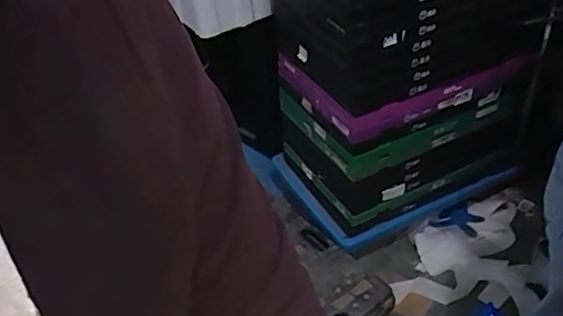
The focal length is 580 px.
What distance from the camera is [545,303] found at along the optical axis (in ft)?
3.268

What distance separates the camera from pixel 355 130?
141.7cm

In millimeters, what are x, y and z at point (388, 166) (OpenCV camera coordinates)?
(290, 24, 1564)

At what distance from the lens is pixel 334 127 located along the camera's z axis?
149.6 cm

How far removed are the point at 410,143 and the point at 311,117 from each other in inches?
10.88

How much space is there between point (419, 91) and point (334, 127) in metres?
0.230

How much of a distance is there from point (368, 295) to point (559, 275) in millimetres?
646

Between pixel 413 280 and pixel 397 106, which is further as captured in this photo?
pixel 413 280

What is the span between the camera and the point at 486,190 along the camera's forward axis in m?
1.887

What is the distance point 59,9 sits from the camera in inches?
7.04

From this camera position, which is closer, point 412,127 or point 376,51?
point 376,51

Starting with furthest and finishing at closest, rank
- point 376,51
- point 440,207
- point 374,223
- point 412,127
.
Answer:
point 440,207
point 374,223
point 412,127
point 376,51

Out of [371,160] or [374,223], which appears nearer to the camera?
[371,160]

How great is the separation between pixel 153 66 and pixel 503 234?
181.1cm

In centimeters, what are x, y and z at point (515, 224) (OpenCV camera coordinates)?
(75.3, 21.5, 185.7)

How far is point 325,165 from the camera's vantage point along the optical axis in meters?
1.617

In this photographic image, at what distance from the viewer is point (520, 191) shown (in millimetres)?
1875

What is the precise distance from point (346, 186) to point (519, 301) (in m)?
0.560

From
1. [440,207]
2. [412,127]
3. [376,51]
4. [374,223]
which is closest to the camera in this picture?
[376,51]

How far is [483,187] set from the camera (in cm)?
187.3

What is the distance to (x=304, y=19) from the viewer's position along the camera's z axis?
1.435 metres

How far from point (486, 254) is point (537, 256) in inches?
5.79

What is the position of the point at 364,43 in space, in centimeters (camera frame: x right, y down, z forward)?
(18.5, -25.6, 128.7)
